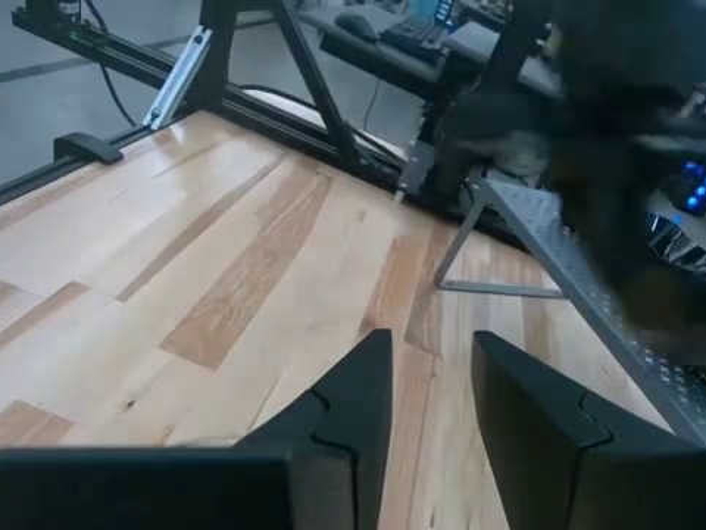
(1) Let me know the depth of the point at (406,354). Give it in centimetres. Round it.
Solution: 44 cm
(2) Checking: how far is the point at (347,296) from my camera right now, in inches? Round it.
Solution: 19 in
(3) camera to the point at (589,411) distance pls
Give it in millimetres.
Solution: 65 mm
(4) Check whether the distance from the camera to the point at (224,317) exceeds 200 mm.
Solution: yes
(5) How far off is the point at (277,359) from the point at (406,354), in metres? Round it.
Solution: 0.12 m
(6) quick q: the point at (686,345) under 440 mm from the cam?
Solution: yes
